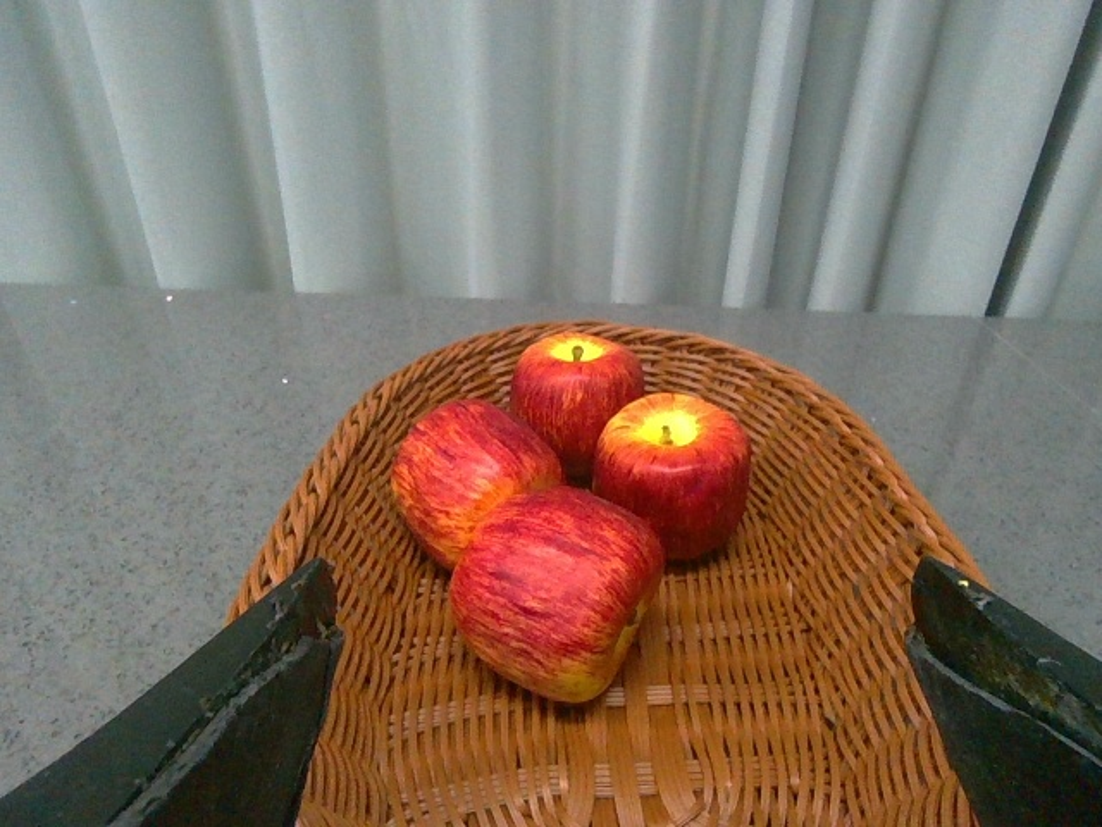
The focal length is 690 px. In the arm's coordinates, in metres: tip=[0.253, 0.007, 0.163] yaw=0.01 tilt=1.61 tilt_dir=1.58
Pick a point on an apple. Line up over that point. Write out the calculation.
Apple: pixel (557, 576)
Where the gripper would land: below the image
Offset right in the image ≈ -0.004 m
Offset up in the image ≈ 0.090 m
Image right, in the arm's axes = (cos(yaw), sin(yaw)) = (cos(0.01), sin(0.01)) = (1.000, 0.010)
Image up, in the arm's axes = (-sin(yaw), cos(yaw)) = (-0.010, 1.000)
Move = offset right × image right + offset up × image up = -0.004 × (1.000, 0.010) + 0.090 × (-0.010, 1.000) = (-0.005, 0.090) m
New position = tip + move = (0.253, 0.007) + (-0.005, 0.090) = (0.248, 0.097) m
Distance to move = √((-0.005)² + 0.090²) = 0.090 m
Lined up before the move (within 0.02 m)? 0.090 ≥ 0.02, so no
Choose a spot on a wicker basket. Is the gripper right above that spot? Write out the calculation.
Wicker basket: pixel (763, 705)
Where the gripper would land: below the image
Offset right in the image ≈ 0.072 m
Offset up in the image ≈ 0.089 m
Image right, in the arm's axes = (cos(yaw), sin(yaw)) = (cos(0.01), sin(0.01)) = (1.000, 0.010)
Image up, in the arm's axes = (-sin(yaw), cos(yaw)) = (-0.010, 1.000)
Move = offset right × image right + offset up × image up = 0.072 × (1.000, 0.010) + 0.089 × (-0.010, 1.000) = (0.071, 0.090) m
New position = tip + move = (0.253, 0.007) + (0.071, 0.090) = (0.324, 0.097) m
Distance to move = √(0.071² + 0.090²) = 0.115 m
Lined up (within 0.02 m)? 0.115 ≥ 0.02, so no
